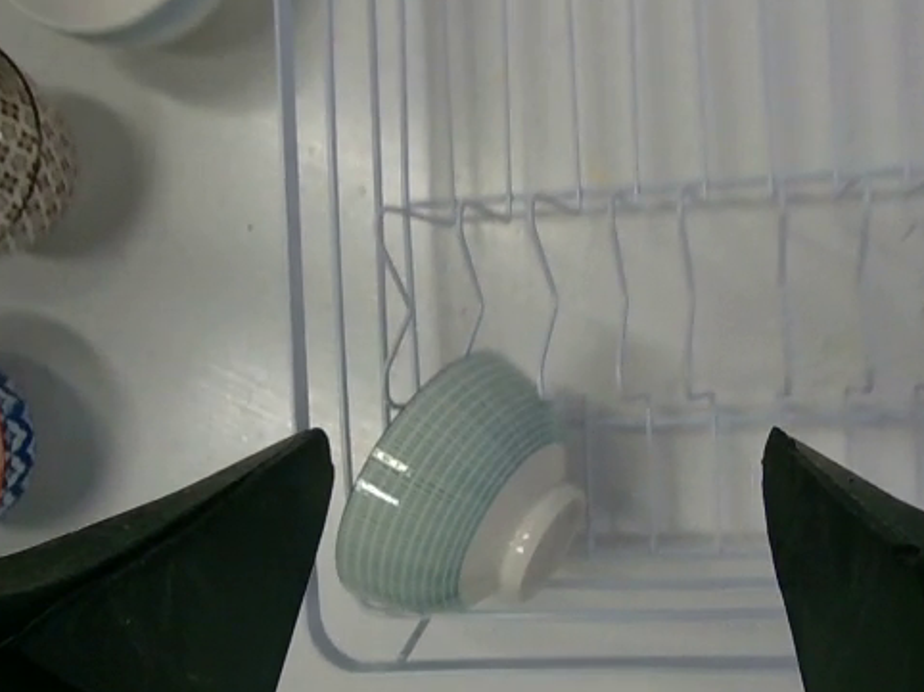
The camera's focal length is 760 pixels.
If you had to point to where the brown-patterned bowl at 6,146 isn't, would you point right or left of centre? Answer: Right.
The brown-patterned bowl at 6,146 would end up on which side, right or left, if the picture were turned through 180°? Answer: Right.
